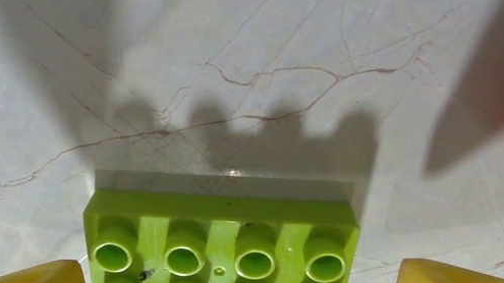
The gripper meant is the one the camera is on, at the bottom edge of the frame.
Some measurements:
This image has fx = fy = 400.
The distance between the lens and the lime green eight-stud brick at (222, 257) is 0.10 m.
